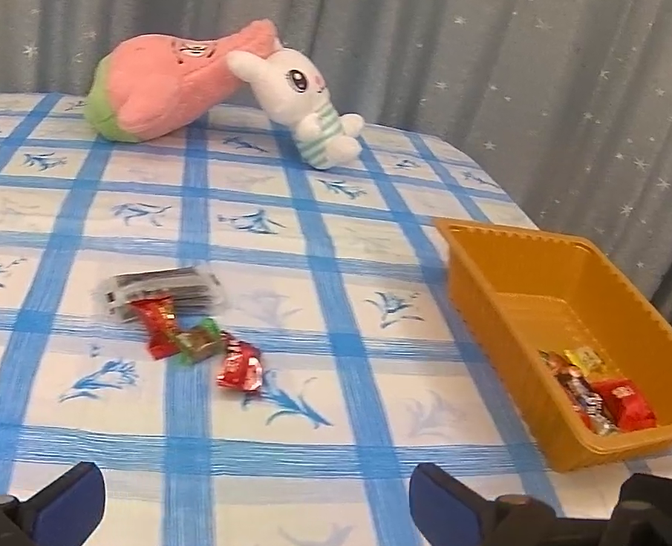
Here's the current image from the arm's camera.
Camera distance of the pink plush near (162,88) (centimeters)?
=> 57.9
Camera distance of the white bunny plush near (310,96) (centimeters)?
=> 62.6
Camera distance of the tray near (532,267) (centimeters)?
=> 54.8
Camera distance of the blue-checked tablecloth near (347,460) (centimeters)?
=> 33.0
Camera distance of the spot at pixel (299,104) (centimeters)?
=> 61.8
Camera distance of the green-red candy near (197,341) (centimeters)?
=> 36.4
